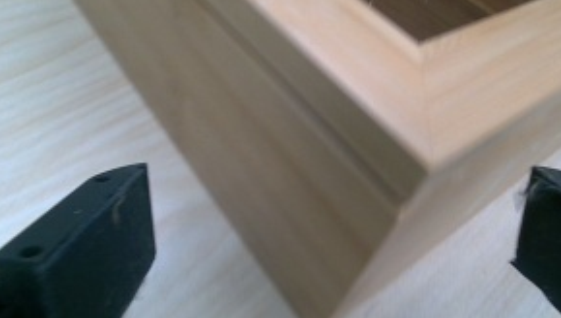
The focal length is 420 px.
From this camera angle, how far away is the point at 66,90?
18.3cm

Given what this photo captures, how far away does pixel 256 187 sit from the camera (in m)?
0.124

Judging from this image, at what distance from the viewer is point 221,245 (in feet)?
0.480

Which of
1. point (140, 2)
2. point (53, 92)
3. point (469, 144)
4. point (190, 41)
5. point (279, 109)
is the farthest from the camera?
point (53, 92)

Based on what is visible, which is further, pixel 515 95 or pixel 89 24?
pixel 89 24

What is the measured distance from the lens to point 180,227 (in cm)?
14.9

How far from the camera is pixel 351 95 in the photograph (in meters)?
0.076

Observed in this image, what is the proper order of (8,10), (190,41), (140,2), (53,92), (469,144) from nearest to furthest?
1. (469,144)
2. (190,41)
3. (140,2)
4. (53,92)
5. (8,10)

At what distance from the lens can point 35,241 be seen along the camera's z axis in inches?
2.59

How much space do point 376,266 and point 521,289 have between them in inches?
3.28

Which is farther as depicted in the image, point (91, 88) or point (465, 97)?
point (91, 88)

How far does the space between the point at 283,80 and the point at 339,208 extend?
3.1 centimetres

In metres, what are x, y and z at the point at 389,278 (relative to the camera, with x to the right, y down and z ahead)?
(0.036, 0.039, 0.136)

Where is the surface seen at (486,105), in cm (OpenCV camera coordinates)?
(4.0, -1.0, 7.9)

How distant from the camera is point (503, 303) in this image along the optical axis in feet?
0.479

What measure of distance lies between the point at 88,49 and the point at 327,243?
0.159m

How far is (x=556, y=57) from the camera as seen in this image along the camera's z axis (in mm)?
94

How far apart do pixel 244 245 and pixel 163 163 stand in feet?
0.153

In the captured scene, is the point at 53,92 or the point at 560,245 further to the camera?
the point at 53,92

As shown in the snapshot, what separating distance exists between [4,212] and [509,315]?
0.581 ft

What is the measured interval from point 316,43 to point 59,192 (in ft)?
0.374

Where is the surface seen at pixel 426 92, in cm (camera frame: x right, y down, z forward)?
(2.8, -1.3, 7.9)

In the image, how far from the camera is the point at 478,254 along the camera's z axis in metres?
0.158
